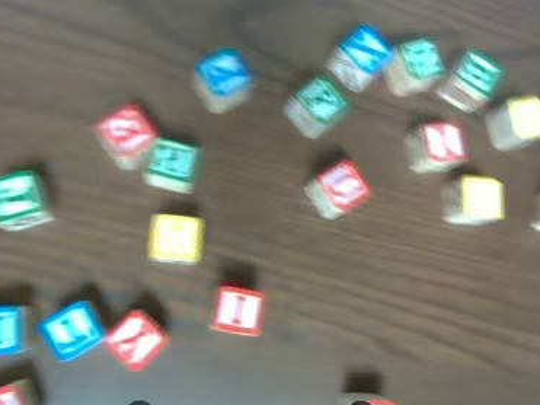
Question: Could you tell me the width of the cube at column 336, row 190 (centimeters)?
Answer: 4.2 cm.

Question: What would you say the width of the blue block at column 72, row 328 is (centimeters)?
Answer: 3.5 cm.

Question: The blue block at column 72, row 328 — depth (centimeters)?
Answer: 31.1 cm.

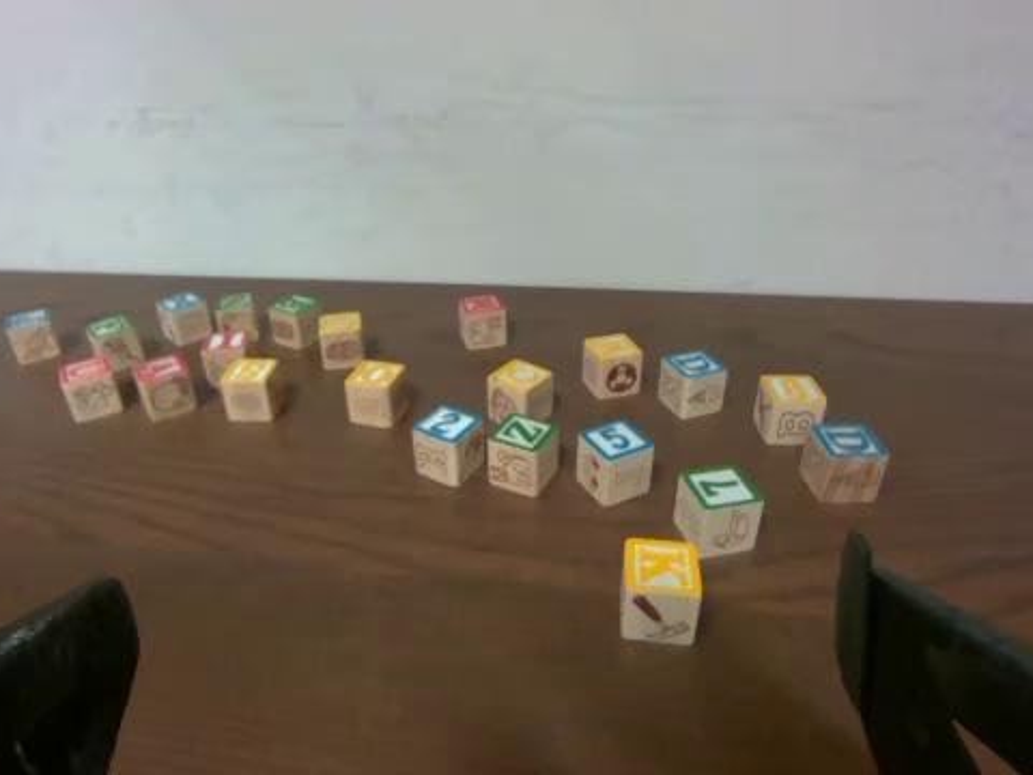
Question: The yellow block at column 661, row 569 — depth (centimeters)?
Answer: 29.1 cm.

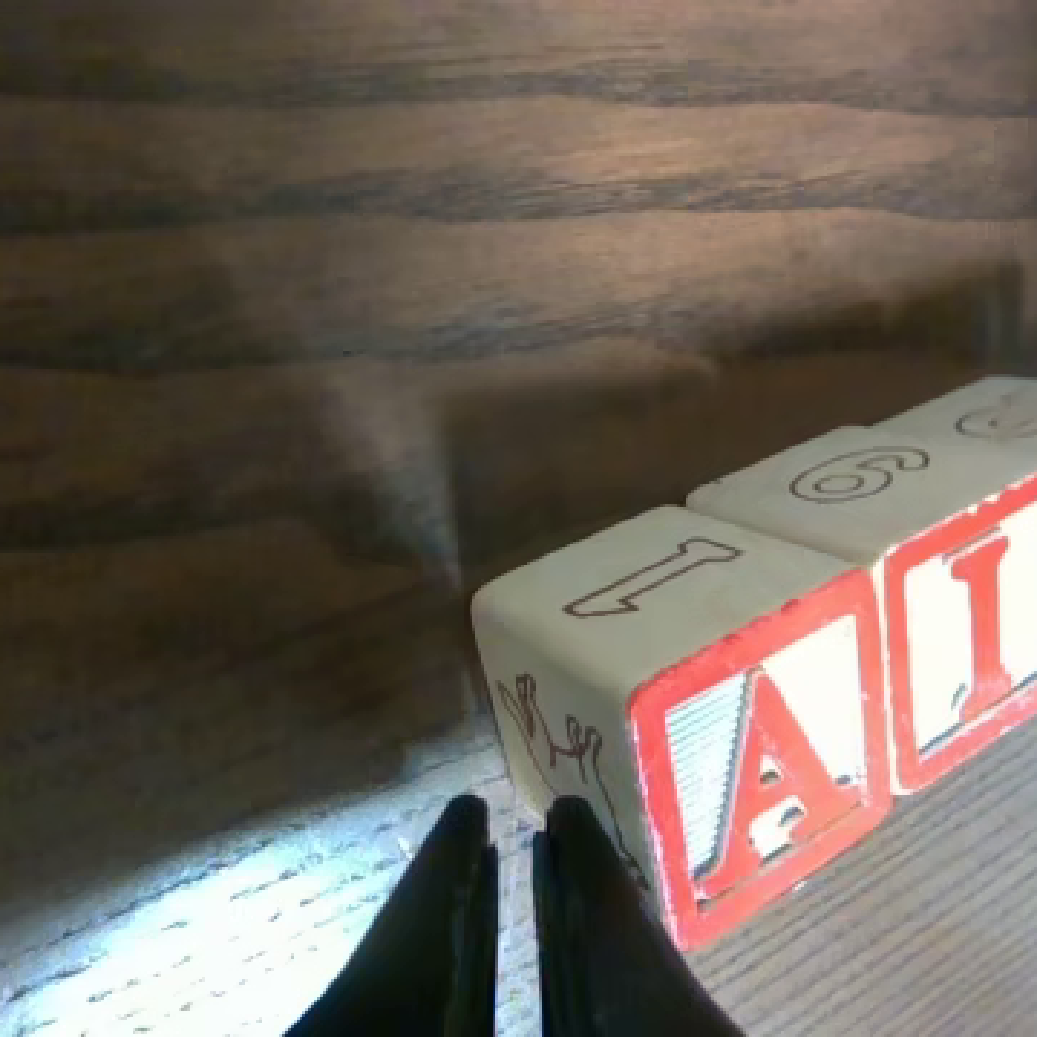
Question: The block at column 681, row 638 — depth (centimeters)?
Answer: 8.3 cm.

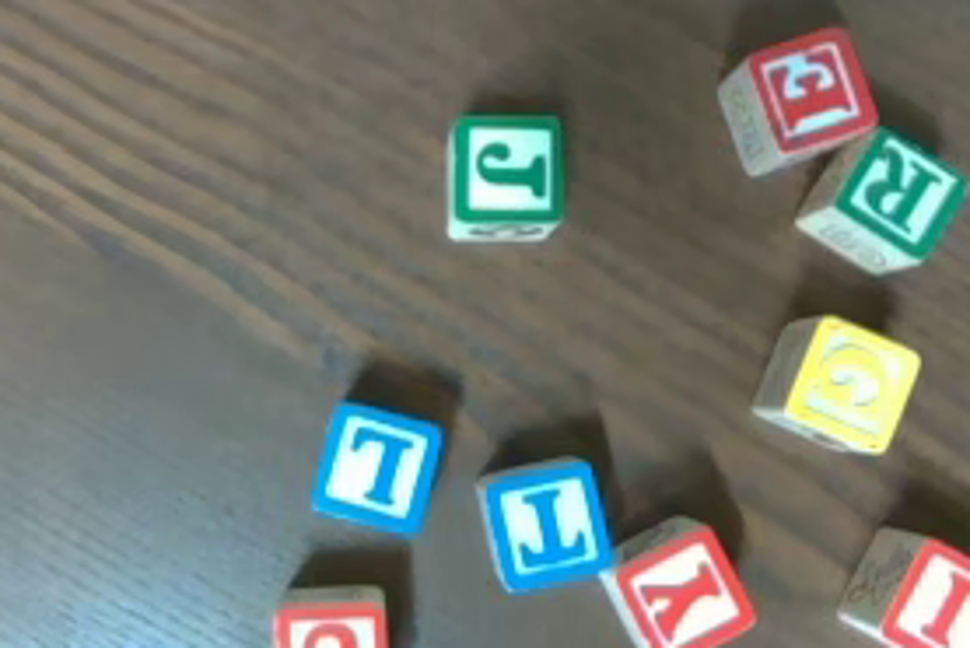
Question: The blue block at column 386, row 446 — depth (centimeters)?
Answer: 30.9 cm.

